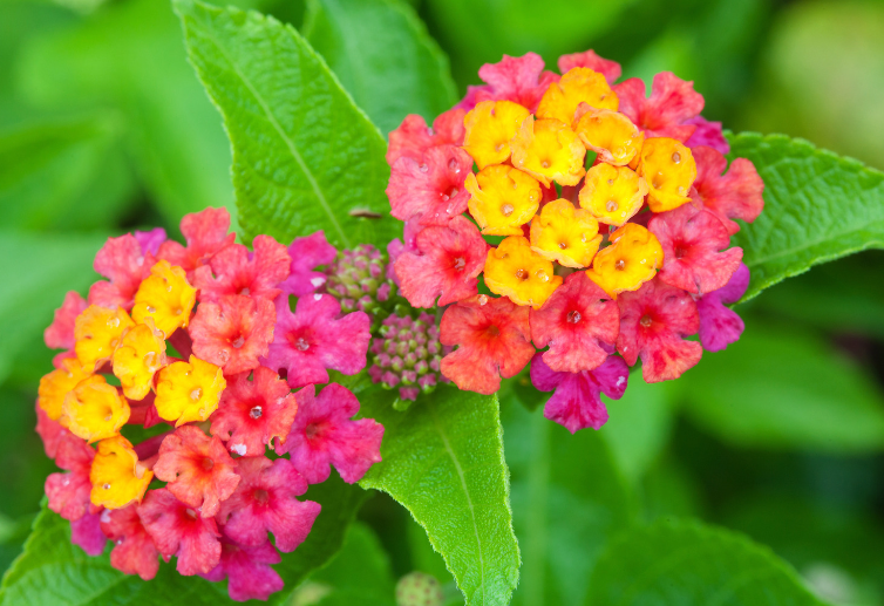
| the lantana flower cluster at <202, 402> physical width | 3.3 centimeters |
| the lantana flower cluster at <202, 402> depth from viewpoint | 11.2 centimeters |
| the pink floret at <317, 340> camera range | 11.7 centimeters |
